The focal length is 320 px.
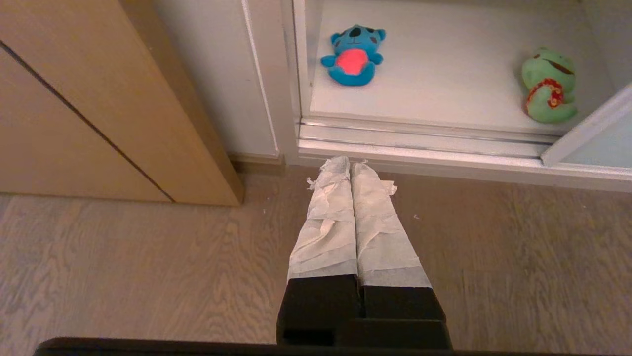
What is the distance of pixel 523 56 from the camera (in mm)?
834

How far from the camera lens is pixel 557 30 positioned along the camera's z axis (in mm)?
874

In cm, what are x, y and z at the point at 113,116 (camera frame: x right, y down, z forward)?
(-27.7, -9.0, 43.5)

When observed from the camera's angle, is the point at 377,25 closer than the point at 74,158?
No

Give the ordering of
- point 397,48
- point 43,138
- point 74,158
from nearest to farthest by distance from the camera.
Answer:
point 43,138 < point 74,158 < point 397,48

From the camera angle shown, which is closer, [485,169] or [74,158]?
[74,158]

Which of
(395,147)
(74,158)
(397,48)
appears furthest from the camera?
(397,48)

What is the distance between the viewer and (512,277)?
0.679m

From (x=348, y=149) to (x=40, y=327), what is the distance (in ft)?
2.387

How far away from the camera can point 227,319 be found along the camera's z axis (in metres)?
0.643

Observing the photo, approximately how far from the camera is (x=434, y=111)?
0.762 m

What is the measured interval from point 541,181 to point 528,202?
0.210 ft

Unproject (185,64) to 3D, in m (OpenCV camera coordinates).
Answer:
(-0.200, -0.179, 0.487)

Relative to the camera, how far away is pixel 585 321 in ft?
2.113

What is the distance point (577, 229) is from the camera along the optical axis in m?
0.724

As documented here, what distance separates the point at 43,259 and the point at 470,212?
956 millimetres

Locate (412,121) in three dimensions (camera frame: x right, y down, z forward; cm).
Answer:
(22.6, -14.3, 75.2)

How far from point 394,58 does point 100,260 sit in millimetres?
840

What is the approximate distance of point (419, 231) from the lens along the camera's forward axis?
28.40 inches

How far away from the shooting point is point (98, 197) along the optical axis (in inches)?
28.51

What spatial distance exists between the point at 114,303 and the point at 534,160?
3.140 ft

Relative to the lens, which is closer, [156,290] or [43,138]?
[43,138]

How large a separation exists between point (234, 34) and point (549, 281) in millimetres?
773
